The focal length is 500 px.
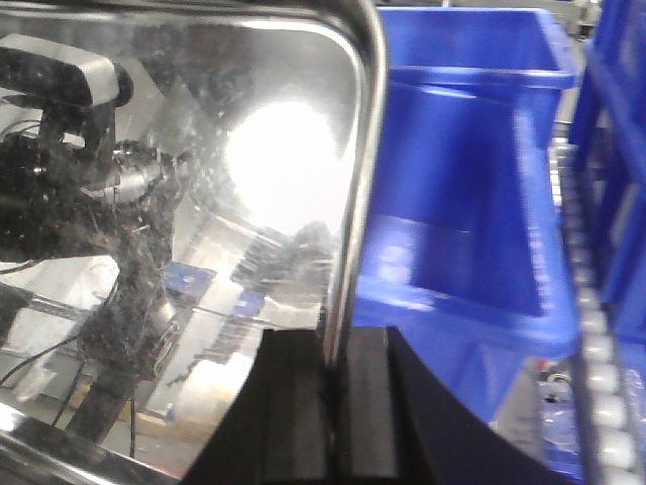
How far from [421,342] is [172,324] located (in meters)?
0.167

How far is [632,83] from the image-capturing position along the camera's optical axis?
51.0 cm

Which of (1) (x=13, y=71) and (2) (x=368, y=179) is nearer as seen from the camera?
(2) (x=368, y=179)

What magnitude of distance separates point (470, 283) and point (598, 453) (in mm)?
212

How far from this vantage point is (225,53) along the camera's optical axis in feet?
0.570

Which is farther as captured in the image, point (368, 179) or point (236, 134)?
point (236, 134)

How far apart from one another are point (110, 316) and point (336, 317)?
4.21 inches

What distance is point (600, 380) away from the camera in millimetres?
442

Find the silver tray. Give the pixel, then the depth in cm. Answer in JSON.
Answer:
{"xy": [202, 152], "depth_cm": 17.4}

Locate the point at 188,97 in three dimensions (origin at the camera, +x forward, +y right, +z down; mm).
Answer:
(179, -48, -46)

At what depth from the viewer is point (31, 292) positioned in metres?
0.199

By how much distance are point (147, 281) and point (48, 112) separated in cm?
7.9

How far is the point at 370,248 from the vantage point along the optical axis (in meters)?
0.615

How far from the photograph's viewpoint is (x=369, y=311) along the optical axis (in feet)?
0.944

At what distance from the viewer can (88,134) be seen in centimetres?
18.7

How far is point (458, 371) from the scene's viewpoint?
307 mm

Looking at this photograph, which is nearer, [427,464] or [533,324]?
[427,464]

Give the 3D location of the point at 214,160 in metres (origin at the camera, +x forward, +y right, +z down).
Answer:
(0.173, -0.037, -0.023)
